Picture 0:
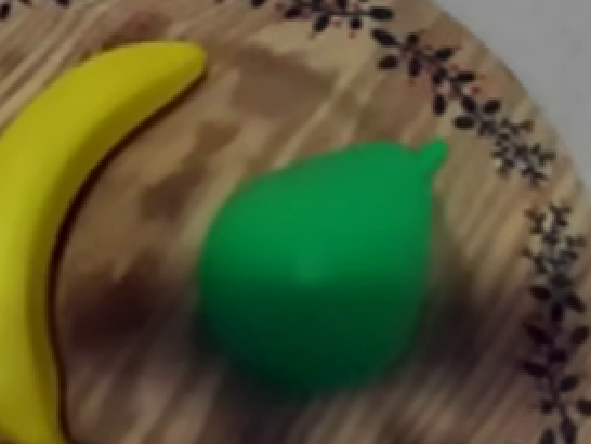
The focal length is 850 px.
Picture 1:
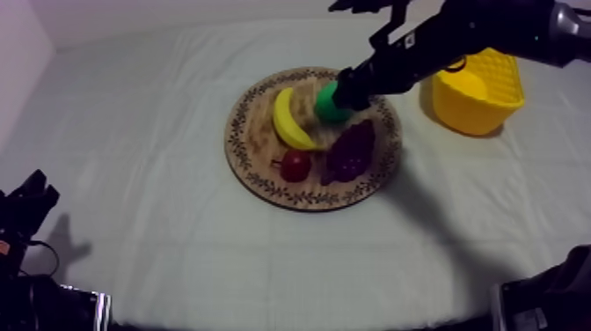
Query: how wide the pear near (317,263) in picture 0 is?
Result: 0.066 metres.
